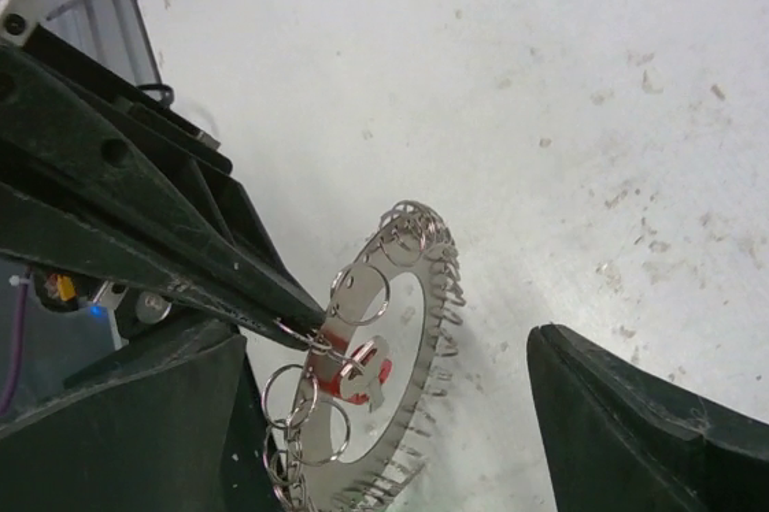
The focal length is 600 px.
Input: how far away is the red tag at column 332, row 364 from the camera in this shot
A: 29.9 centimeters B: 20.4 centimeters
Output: B
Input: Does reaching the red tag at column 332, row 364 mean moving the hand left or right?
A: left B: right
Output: A
